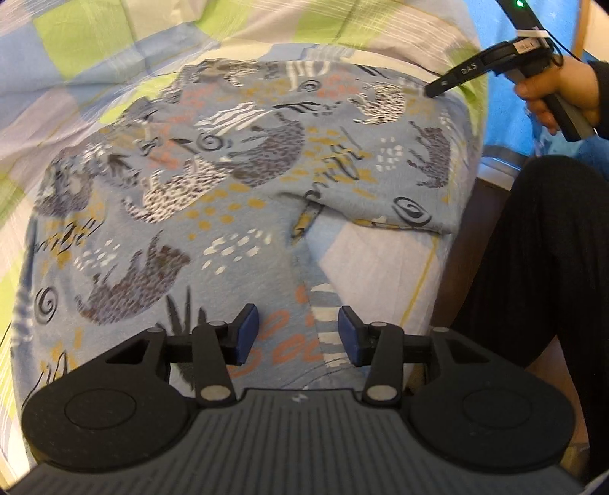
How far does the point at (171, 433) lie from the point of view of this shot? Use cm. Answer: Maybe 4.4 centimetres.
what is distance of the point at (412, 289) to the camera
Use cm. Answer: Maybe 18.1 centimetres.
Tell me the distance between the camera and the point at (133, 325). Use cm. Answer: Its depth is about 15.6 centimetres.
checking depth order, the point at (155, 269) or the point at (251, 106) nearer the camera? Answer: The point at (155, 269) sits closer.
